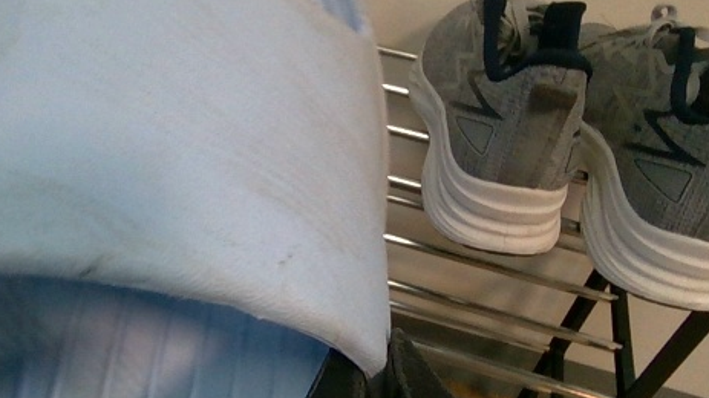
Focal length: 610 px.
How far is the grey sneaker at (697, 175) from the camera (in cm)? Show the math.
Physical size: about 14.6 cm
Edge pixels: (696, 31), (698, 308)
Apparent size = sqrt((698 - 696)^2 + (308 - 31)^2) = 277 px
Distance = focal length * physical size / apparent size = 610 * 14.6 / 277 = 32.2 cm
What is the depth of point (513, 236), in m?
0.350
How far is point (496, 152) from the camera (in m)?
0.338
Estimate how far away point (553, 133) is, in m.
0.329
